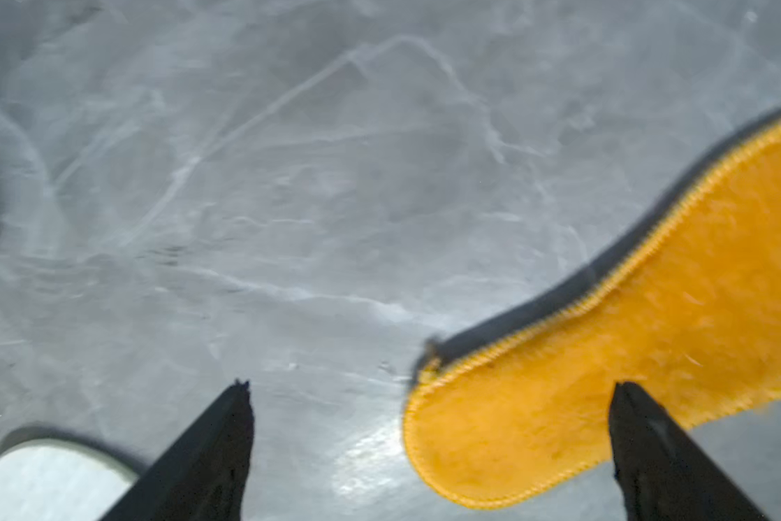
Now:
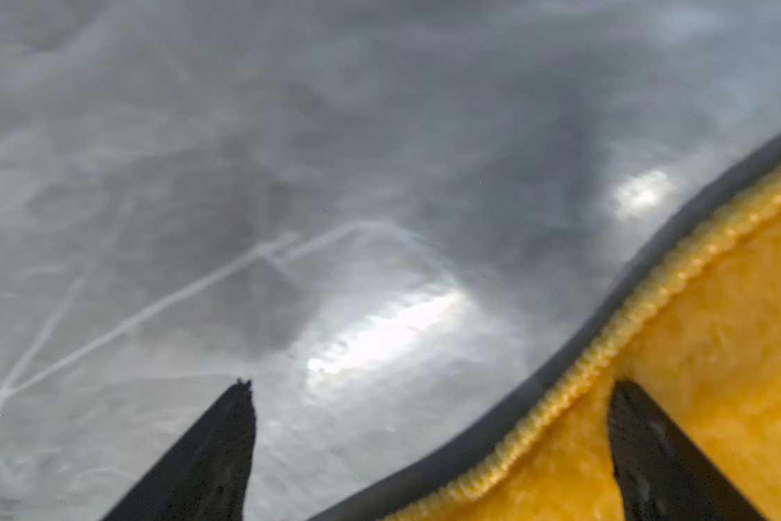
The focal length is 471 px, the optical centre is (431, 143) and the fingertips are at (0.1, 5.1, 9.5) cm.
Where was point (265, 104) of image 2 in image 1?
out of view
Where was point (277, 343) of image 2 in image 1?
[352, 116]
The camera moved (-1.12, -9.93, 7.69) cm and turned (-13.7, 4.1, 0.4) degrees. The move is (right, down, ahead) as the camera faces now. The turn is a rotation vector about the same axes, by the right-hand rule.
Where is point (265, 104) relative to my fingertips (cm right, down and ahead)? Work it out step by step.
Same point in image 1: out of view, so can't triangulate
Estimated depth ≈ 9.1 cm
Right of the camera = (x - centre x) * depth / focal length = (265 - 431) * 9.1 / 471 = -3.2 cm
Down from the camera = (y - centre y) * depth / focal length = (104 - 143) * 9.1 / 471 = -0.8 cm
From the fingertips = (right, down, depth) - fingertips = (-3.2, -0.8, 9.1) - (0.1, 5.1, 9.5) = (-3.3, -5.9, -0.4) cm
Between the fingers? no
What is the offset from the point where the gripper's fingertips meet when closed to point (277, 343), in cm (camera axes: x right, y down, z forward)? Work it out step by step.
Same point in image 1: (352, 116)
Lens distortion: small
With the camera's turn undone = (352, 116) rotated by (13.7, -4.1, -0.4) degrees = (312, -1)
Parallax in y = -1 - 343 = -344 px
Pixels from centre = -1 - 143 = -144 px
Depth = (focal length * move down - pixels from centre * move ahead) / parallax = (471 * (-9.93) - (-144) * 7.69) / (-344) = (-4677.03 - (-1107.36)) / (-344) = -3569.67 / (-344) = 10.4 cm
Right of the camera ≈ -3.4 cm
Down from the camera ≈ 4.1 cm
From the fingertips = (right, down, depth) - fingertips = (-3.4, 4.1, 10.4) - (0.1, 5.1, 9.5) = (-3.5, -1.0, 0.9) cm
Between the fingers? maybe
